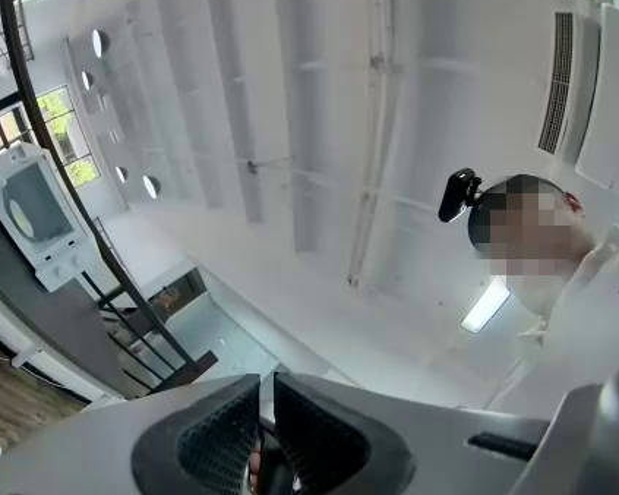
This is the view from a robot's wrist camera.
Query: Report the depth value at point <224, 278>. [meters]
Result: Around 3.78 m.
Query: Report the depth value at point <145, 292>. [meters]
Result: Around 3.82 m.
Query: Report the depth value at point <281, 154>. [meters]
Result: Around 3.41 m.
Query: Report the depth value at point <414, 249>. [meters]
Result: Around 2.73 m.
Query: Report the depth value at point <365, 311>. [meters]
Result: Around 3.26 m.
